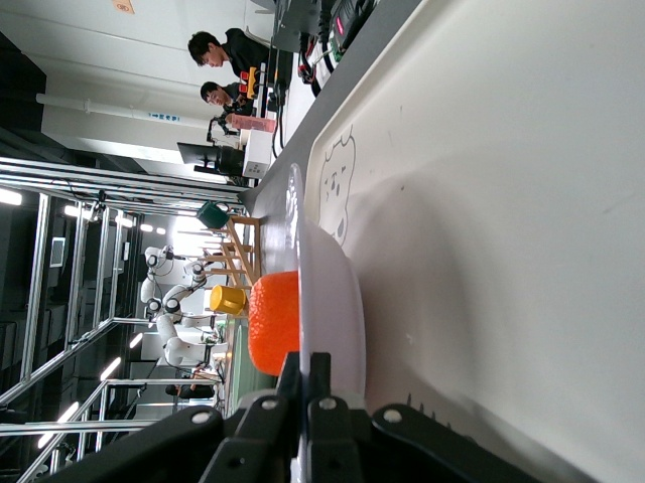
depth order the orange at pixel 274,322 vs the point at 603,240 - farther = The orange at pixel 274,322.
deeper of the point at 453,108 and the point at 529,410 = The point at 453,108.
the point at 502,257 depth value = 125 mm.
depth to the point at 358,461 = 88 mm.
